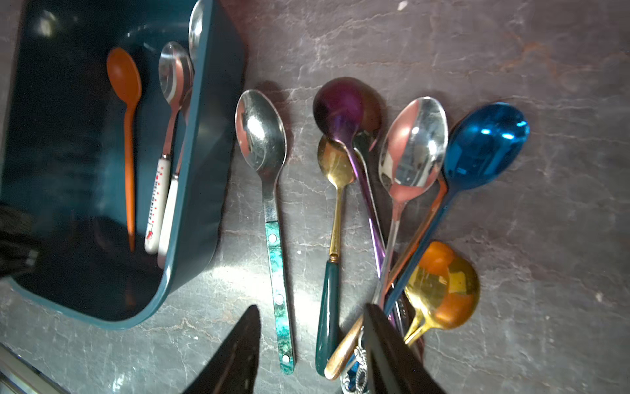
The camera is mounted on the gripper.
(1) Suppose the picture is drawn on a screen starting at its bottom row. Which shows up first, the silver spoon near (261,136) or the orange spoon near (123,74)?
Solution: The silver spoon.
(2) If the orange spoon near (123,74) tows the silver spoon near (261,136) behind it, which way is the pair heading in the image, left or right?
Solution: Left.
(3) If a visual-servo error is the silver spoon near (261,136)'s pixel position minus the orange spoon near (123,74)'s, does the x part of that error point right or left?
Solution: Right.
